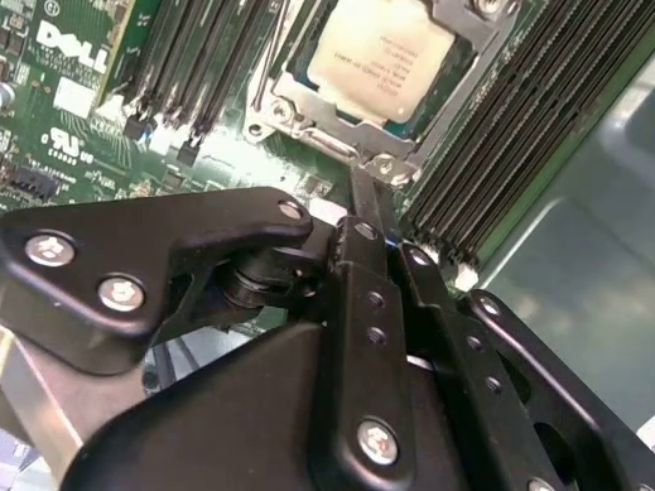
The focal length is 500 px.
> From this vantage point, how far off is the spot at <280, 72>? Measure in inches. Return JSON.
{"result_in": 7.2}
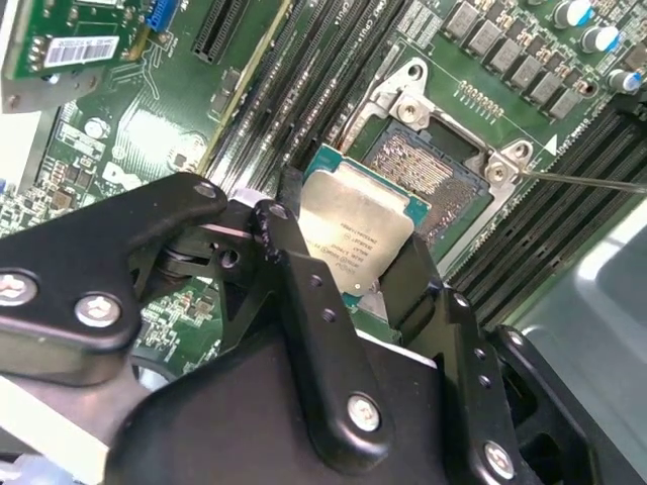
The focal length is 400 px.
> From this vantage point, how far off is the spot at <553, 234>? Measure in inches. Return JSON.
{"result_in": 7.2}
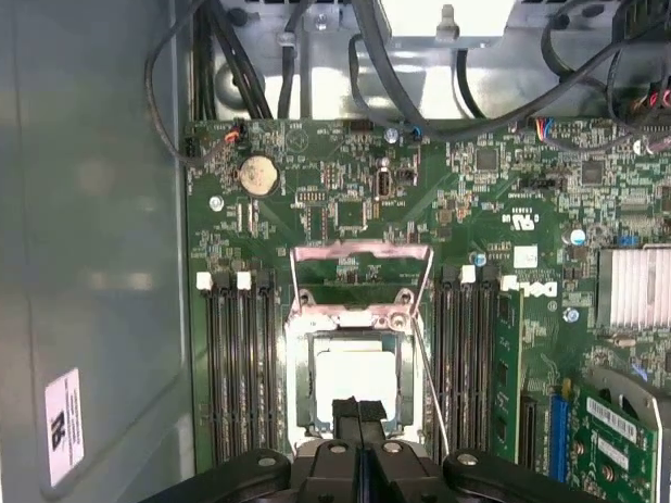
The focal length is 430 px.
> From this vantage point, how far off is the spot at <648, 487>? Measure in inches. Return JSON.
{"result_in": 6.9}
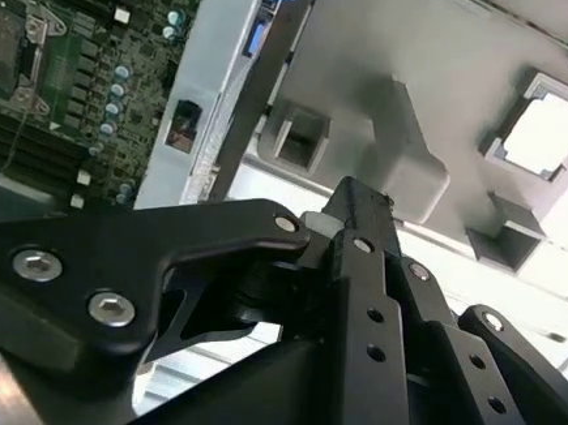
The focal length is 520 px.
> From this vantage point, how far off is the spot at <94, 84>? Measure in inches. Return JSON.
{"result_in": 13.6}
